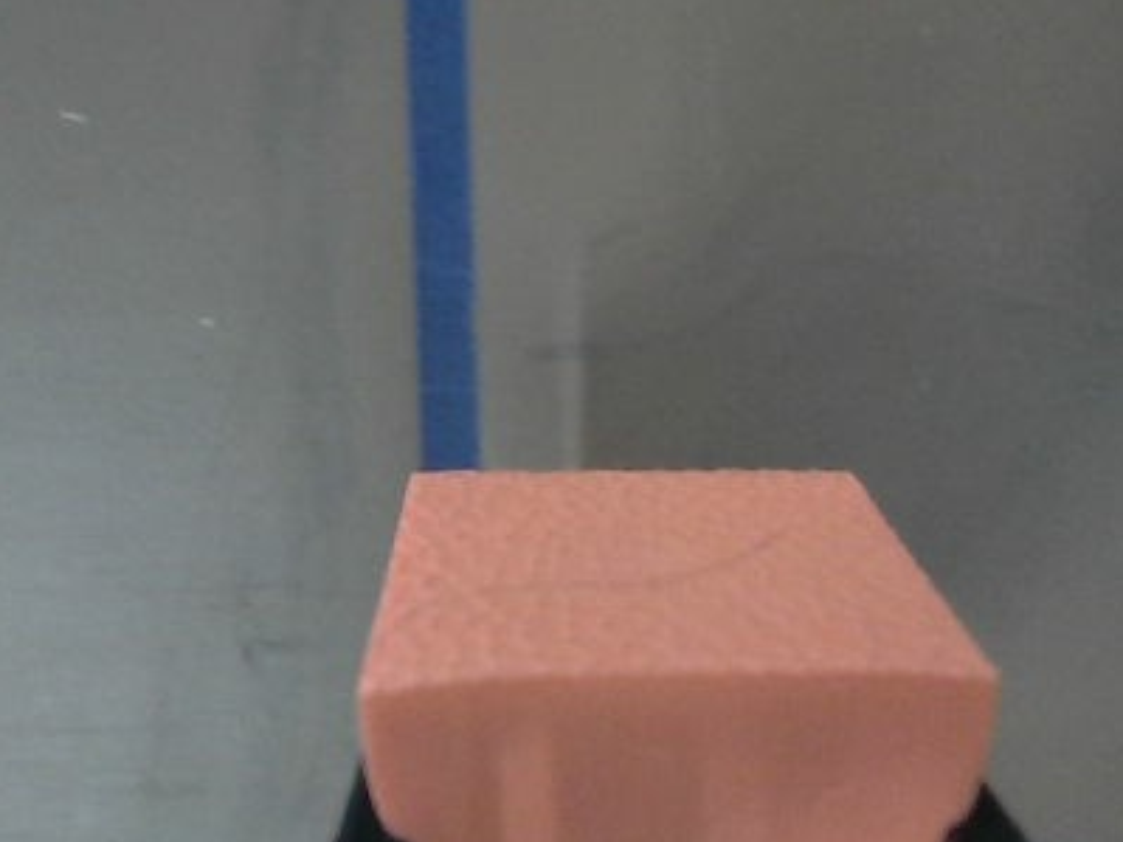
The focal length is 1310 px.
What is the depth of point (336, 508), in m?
0.221
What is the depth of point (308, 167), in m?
0.213
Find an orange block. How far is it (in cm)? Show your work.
Position in the image: (679, 711)
Edge pixels: (364, 727), (989, 727)
Size in pixels = 989 - 364 = 625 px
True size ≈ 5.7 cm
Depth = focal length * true size / size in pixels = 1310 * 5.7 / 625 = 11.9 cm
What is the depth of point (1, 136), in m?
0.213
